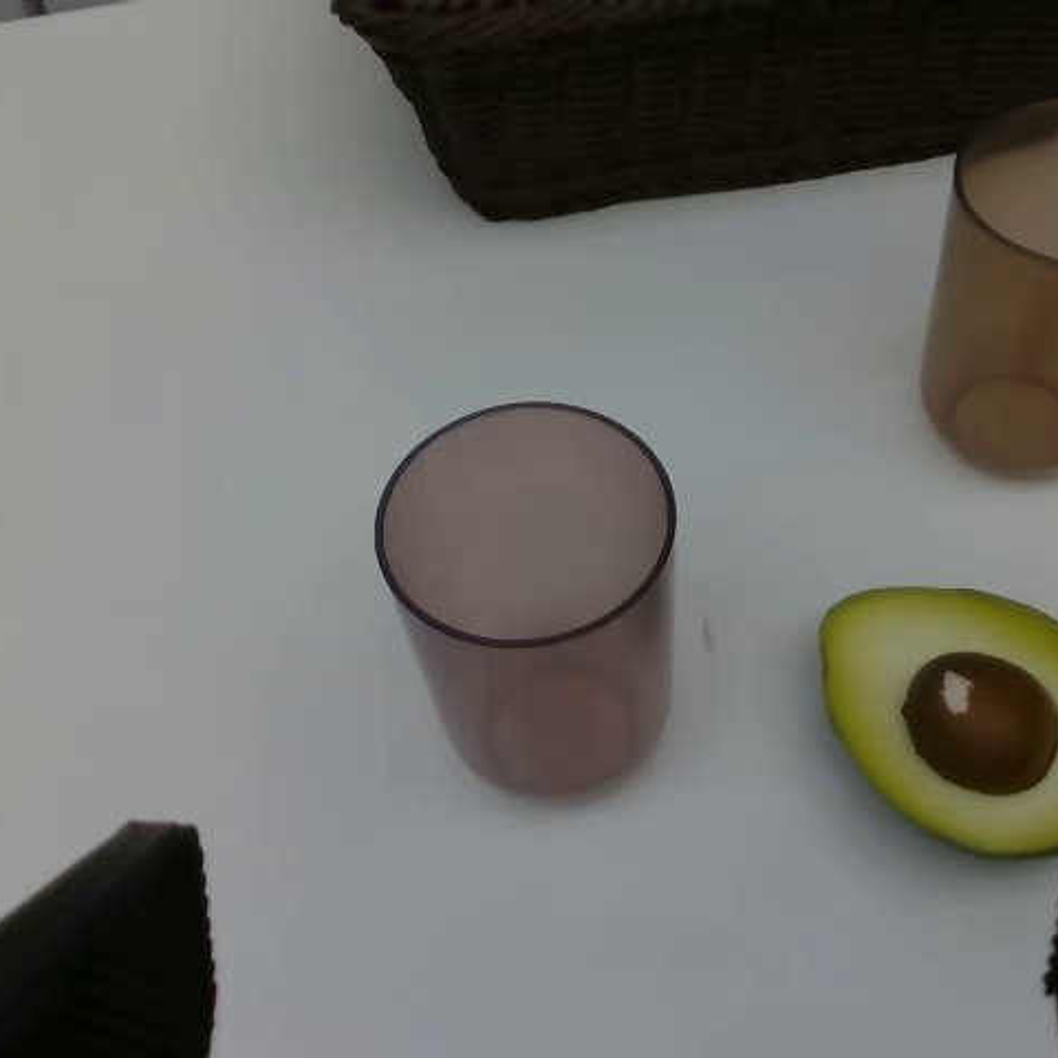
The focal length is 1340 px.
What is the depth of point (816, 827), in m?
0.375
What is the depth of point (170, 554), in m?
0.441
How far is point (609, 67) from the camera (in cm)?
45.8
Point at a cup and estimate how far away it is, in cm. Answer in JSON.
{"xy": [525, 594], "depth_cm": 39.5}
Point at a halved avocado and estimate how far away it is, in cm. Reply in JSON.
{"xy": [981, 715], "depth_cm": 34.1}
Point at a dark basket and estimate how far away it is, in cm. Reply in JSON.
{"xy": [763, 91], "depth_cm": 48.1}
